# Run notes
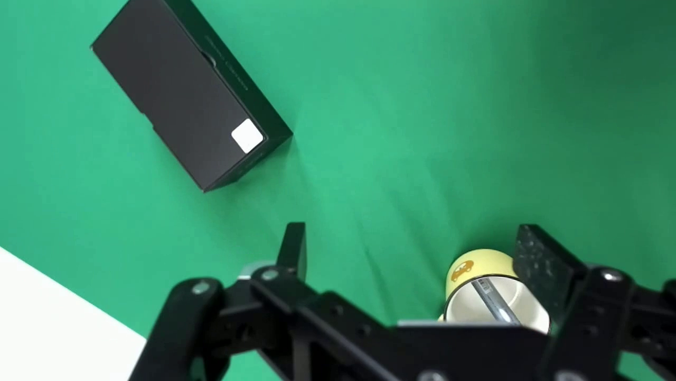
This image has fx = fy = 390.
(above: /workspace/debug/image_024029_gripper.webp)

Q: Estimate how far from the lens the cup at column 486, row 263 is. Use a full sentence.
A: By my estimate, the cup at column 486, row 263 is 38.6 cm from the camera.
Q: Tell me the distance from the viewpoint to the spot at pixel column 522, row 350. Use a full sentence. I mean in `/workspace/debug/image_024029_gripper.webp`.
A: The spot at pixel column 522, row 350 has a depth from the camera of 8.7 cm.
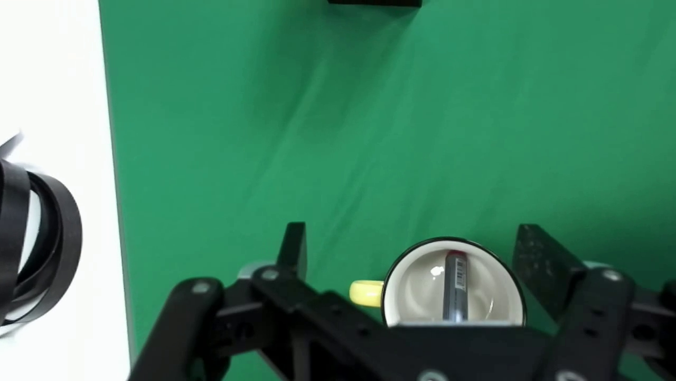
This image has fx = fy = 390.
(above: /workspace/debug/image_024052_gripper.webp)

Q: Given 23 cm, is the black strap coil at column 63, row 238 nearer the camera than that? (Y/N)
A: N
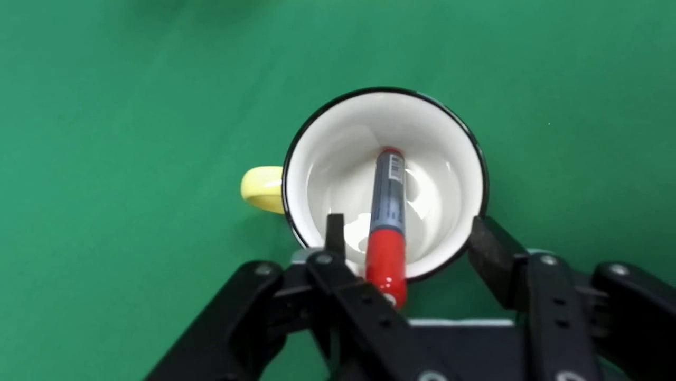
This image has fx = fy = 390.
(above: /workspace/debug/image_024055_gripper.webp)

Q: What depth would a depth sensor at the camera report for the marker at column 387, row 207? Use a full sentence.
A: From where the picture was taken, the marker at column 387, row 207 is about 18.6 cm away.
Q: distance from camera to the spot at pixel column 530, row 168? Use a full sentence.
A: The scene depth at the spot at pixel column 530, row 168 is 25.7 cm.
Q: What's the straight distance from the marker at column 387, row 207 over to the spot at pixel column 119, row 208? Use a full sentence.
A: The straight-line distance between the marker at column 387, row 207 and the spot at pixel column 119, row 208 is 20.8 cm.
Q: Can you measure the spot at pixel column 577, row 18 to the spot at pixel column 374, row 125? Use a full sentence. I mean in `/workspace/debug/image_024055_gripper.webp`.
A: The real-world distance between the spot at pixel column 577, row 18 and the spot at pixel column 374, row 125 is approximately 19.2 cm.
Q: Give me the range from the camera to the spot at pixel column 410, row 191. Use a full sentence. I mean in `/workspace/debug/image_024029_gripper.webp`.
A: The depth of the spot at pixel column 410, row 191 is 44.2 cm.
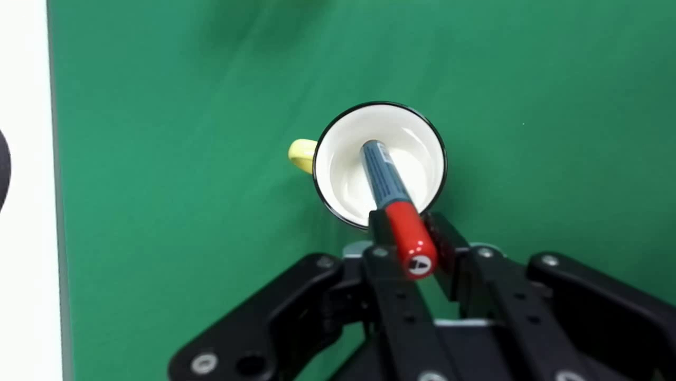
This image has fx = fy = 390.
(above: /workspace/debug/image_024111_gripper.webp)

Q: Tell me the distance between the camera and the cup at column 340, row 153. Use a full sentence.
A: The distance from the camera to the cup at column 340, row 153 comes out to 27.3 cm.
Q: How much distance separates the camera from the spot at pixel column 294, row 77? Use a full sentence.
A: From the lens, the spot at pixel column 294, row 77 is about 39.7 cm away.
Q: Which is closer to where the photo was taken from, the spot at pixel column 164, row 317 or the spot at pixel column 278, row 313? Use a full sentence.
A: Of the spot at pixel column 164, row 317 and the spot at pixel column 278, row 313, the one in front from the camera's view is the spot at pixel column 278, row 313.
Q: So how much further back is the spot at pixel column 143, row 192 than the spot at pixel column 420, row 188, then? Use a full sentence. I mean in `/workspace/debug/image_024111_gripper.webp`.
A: How much farther the spot at pixel column 143, row 192 is than the spot at pixel column 420, row 188 from the camera: 13.7 cm.
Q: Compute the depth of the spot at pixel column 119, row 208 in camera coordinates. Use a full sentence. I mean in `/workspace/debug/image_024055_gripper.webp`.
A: From where the picture was taken, the spot at pixel column 119, row 208 is about 28.3 cm away.
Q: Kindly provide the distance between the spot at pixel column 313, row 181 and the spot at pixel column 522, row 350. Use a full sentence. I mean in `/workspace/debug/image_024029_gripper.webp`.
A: The segment joining the spot at pixel column 313, row 181 and the spot at pixel column 522, row 350 has a length of 38.9 cm.
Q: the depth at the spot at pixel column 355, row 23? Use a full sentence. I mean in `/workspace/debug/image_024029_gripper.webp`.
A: Along the camera's viewing axis, the spot at pixel column 355, row 23 is 41.8 cm out.
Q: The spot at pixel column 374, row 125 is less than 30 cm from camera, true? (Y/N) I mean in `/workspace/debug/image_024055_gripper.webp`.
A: Y
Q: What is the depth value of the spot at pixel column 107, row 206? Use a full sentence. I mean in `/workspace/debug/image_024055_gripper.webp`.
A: Relative to the camera, the spot at pixel column 107, row 206 sits at a depth of 28.5 cm.
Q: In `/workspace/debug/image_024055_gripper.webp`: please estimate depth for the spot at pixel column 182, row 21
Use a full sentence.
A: Looking through the camera, the spot at pixel column 182, row 21 is about 31.5 cm away.
